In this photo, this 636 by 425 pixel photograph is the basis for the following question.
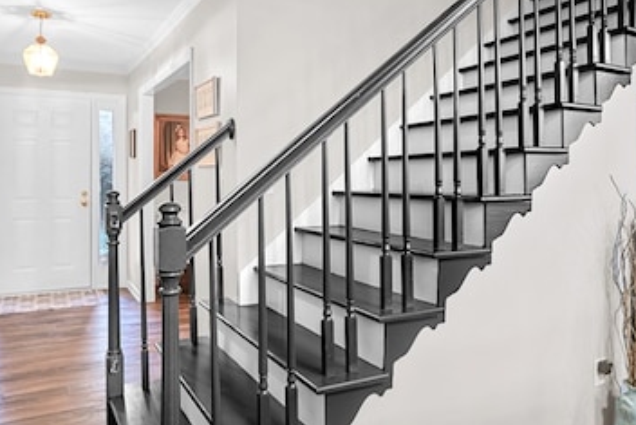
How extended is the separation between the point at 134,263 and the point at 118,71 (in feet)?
6.47

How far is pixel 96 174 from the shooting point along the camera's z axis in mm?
5710

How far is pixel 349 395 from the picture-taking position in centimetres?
179

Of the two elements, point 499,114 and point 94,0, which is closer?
point 499,114

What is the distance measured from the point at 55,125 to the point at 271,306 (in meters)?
4.03

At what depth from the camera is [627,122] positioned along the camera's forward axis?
2.46 m

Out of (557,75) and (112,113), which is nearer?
(557,75)

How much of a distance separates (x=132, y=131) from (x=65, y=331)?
2.07 meters

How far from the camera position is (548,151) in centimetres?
215

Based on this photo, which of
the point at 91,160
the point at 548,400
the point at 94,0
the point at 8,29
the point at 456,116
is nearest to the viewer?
the point at 456,116

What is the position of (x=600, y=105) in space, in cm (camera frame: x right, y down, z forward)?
(125, -47, 234)

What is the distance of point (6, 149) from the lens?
5.35 m

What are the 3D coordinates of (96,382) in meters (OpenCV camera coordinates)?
(-1.30, 0.99, 3.33)

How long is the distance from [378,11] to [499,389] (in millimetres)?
1950

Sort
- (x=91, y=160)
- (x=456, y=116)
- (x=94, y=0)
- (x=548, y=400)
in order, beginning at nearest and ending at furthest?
(x=456, y=116) → (x=548, y=400) → (x=94, y=0) → (x=91, y=160)

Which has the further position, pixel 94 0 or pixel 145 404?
pixel 94 0

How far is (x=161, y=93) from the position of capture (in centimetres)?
605

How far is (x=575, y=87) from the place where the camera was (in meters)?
2.32

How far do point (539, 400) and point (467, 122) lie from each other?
129 centimetres

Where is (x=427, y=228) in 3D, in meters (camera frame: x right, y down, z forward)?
(0.46, 0.06, 2.28)

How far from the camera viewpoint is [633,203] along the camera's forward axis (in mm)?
2527

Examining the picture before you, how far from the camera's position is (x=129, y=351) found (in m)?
3.90

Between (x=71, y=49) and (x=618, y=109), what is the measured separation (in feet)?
14.2
